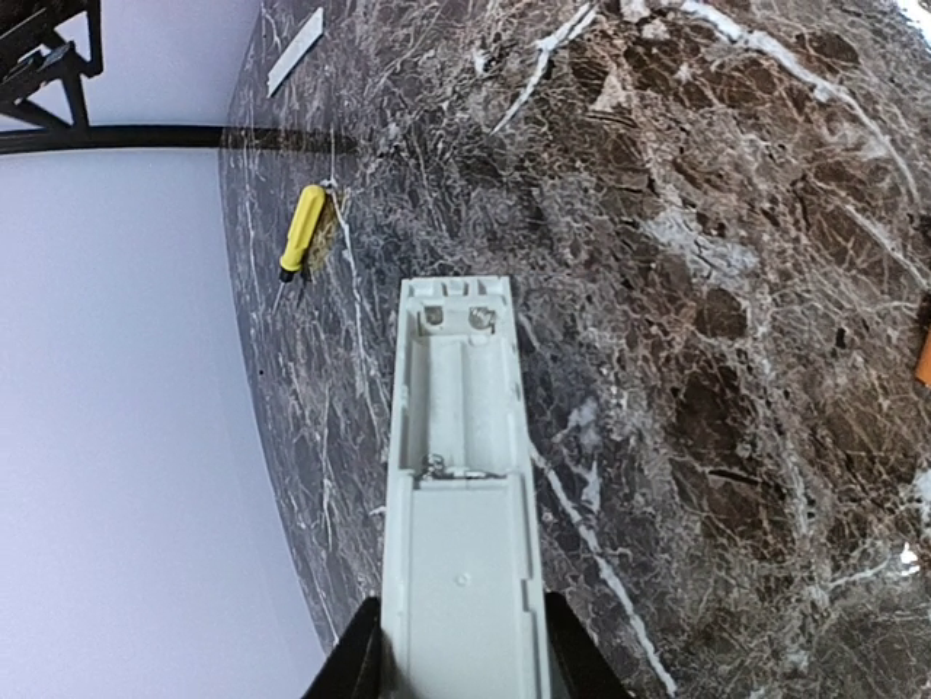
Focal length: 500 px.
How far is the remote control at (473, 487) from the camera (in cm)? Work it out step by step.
Actual size ≈ 2.8 cm
Edge pixels: (387, 487), (533, 487)
Size in the image = 533 − 387 = 146 px
Depth = focal length × actual size / size in the image = 500 × 2.8 / 146 = 9.6 cm
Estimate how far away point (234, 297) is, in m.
0.650
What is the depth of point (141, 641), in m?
0.450
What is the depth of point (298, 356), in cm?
43.2
